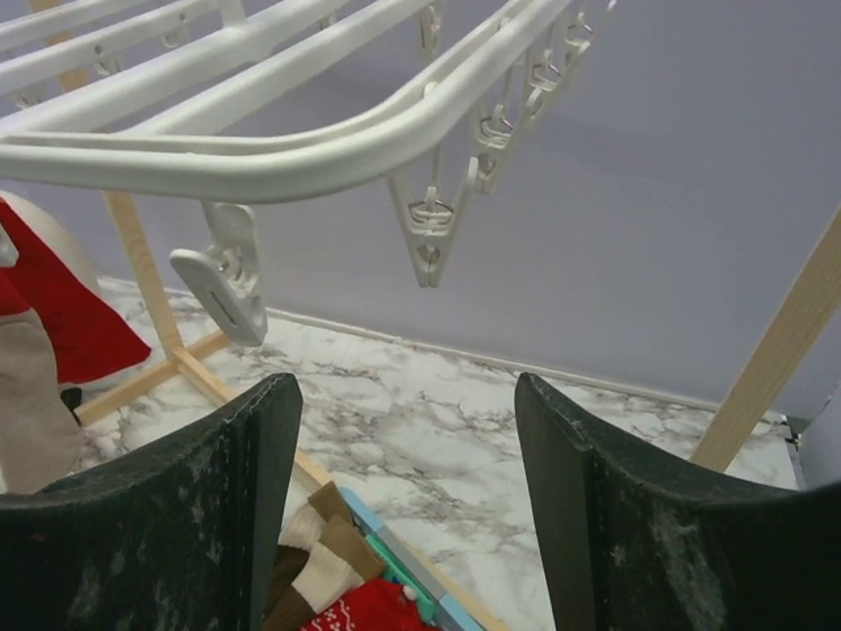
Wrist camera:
To separate the white clip at x=220, y=275 from the red sock at x=377, y=605 by inserting the gripper between them, on which side of the red sock at x=377, y=605 does it enter in the image, left or right? Format: JSON
Answer:
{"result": "left"}
Would denying that the red sock at x=377, y=605 is to the right of the white clip at x=220, y=275 be a mistake? Format: JSON
Answer:
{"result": "yes"}
